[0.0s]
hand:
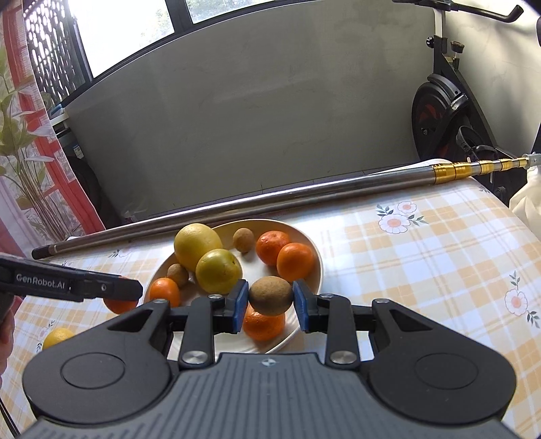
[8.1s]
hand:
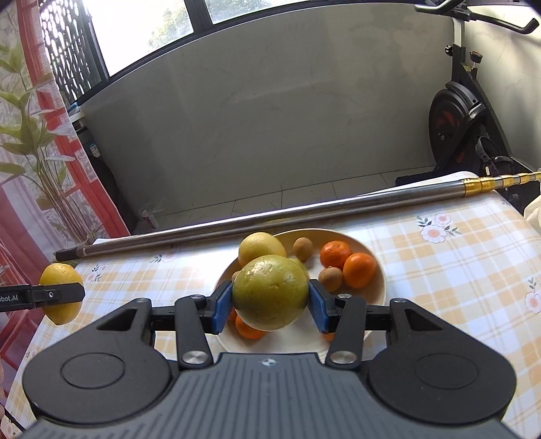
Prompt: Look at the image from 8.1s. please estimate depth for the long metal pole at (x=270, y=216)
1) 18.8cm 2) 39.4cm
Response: 2

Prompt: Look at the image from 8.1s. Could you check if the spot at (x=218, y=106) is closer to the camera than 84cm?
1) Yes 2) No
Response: 2

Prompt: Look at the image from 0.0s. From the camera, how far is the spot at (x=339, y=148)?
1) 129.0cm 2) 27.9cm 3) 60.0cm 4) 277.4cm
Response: 1

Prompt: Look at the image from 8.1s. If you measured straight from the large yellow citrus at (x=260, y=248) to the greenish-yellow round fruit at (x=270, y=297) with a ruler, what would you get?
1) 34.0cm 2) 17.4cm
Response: 2

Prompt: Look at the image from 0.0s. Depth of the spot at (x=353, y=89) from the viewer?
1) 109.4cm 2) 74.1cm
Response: 1

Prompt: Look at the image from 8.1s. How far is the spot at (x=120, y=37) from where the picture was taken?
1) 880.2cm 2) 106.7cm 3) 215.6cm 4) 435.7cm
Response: 2

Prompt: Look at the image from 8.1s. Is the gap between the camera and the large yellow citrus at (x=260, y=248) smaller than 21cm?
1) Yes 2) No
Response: 2

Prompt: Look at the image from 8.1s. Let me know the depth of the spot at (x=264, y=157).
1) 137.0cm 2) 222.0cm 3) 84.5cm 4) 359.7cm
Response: 1

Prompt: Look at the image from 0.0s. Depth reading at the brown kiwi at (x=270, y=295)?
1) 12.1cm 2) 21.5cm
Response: 1

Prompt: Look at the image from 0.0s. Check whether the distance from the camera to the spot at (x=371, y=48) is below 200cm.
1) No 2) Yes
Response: 2

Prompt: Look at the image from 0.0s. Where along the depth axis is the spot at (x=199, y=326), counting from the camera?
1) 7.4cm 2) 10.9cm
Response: 1

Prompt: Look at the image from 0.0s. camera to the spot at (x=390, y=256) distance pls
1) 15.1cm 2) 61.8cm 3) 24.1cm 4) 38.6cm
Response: 3

